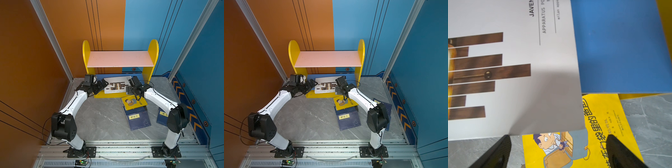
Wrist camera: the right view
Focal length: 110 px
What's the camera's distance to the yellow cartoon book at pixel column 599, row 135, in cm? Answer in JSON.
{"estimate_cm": 21.4}

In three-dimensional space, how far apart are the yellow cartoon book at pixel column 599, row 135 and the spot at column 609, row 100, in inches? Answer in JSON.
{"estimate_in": 2.7}

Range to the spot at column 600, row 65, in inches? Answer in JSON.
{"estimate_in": 5.2}

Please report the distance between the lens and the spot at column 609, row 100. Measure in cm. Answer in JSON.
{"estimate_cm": 22.4}

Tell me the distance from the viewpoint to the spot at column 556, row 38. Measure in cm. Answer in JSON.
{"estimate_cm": 10.9}

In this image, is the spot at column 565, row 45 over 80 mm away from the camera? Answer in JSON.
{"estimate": true}

